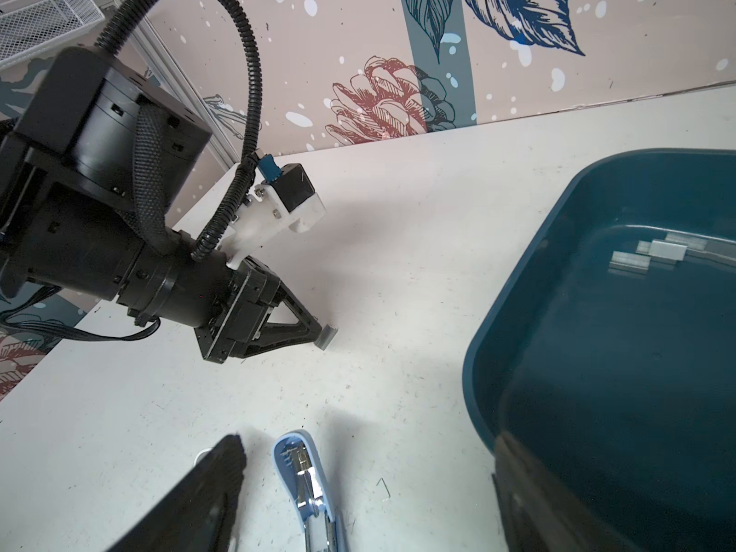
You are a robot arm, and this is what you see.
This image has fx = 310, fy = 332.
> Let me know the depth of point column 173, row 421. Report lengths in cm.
33 cm.
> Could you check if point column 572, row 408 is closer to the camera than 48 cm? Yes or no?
Yes.
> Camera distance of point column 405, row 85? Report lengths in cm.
52 cm.
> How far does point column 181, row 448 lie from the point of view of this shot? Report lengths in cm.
30 cm.
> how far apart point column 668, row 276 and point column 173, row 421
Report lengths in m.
0.46 m.
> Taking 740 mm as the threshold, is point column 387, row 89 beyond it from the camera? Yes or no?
No.
